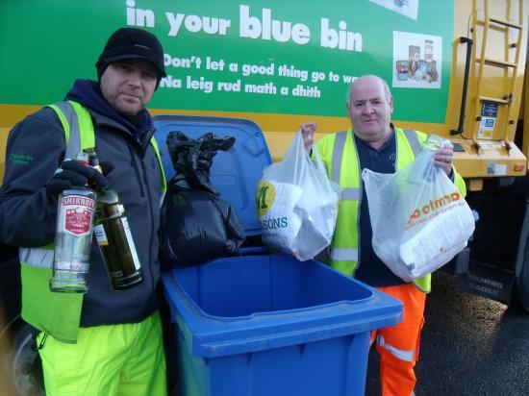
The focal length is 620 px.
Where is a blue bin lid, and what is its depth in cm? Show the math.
Location: (226, 163)
Endpoints: (157, 115), (260, 226)
Size in the image = sqrt((260 - 157)**2 + (226 - 115)**2) = 151 px
Real size ~ 59.5 cm
Distance from the camera = focal length * real size / size in the image = 620 * 59.5 / 151 = 244.3 cm
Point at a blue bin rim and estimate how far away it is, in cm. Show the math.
Location: (277, 322)
Endpoints: (179, 324), (400, 314)
Size in the image = sqrt((400 - 179)**2 + (324 - 314)**2) = 221 px
Real size ~ 55.0 cm
Distance from the camera = focal length * real size / size in the image = 620 * 55.0 / 221 = 154.3 cm
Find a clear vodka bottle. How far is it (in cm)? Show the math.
Location: (73, 238)
Endpoints: (67, 291), (83, 153)
Size in the image = sqrt((83 - 67)**2 + (291 - 153)**2) = 139 px
Real size ~ 33.3 cm
Distance from the camera = focal length * real size / size in the image = 620 * 33.3 / 139 = 148.5 cm
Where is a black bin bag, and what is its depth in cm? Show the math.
Location: (196, 206)
Endpoints: (194, 139), (197, 263)
Size in the image = sqrt((197 - 194)**2 + (263 - 139)**2) = 124 px
Real size ~ 39.1 cm
Distance from the camera = focal length * real size / size in the image = 620 * 39.1 / 124 = 195.5 cm
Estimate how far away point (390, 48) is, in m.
2.715
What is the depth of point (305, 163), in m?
2.062
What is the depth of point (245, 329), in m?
1.479
